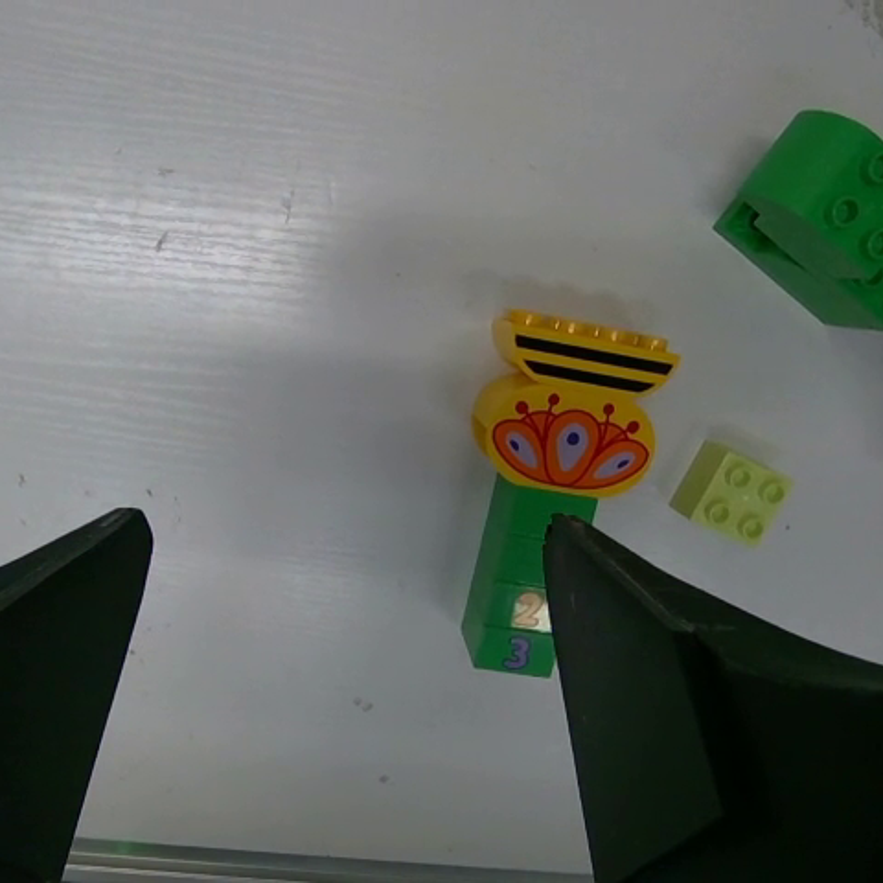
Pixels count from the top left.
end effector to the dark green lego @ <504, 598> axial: 5.1 centimeters
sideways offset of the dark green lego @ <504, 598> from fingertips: 6.0 centimeters right
